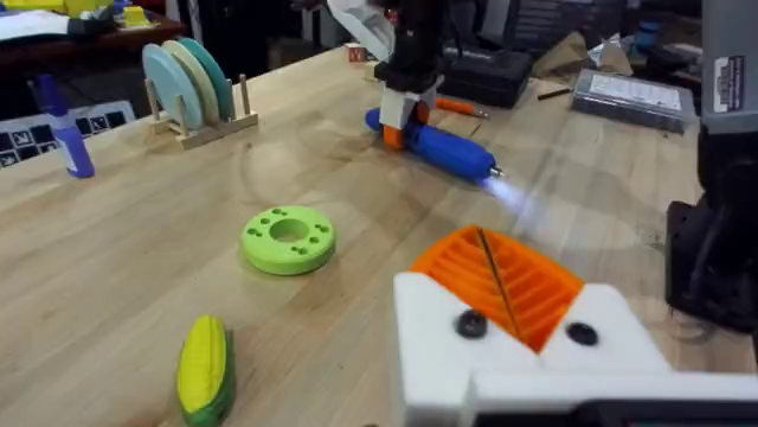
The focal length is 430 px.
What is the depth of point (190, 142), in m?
0.573
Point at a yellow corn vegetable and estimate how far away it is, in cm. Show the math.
Location: (204, 364)
Endpoints: (177, 370), (233, 370)
Size in pixels = 233 - 177 = 56 px
Physical size: about 3.6 cm
Depth = focal length * physical size / size in pixels = 430 * 3.6 / 56 = 27.6 cm
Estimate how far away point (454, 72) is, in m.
0.774
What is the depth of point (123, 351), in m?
0.324
